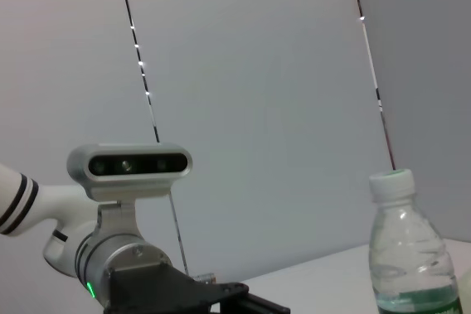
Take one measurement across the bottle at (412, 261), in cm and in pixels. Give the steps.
Physical size ≈ 5.6 cm
Edges: (371, 270), (448, 254)
Size in the image = sqrt((448 - 371)^2 + (270 - 254)^2) = 79 px
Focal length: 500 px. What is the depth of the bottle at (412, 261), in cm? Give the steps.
Depth = focal length * physical size / size in the image = 500 * 5.6 / 79 = 35.4 cm
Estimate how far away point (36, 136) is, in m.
0.796
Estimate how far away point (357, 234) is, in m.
0.915
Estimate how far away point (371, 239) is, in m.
0.385
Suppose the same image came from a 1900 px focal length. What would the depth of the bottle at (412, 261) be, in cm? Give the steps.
Depth = focal length * physical size / size in the image = 1900 * 5.6 / 79 = 134.7 cm
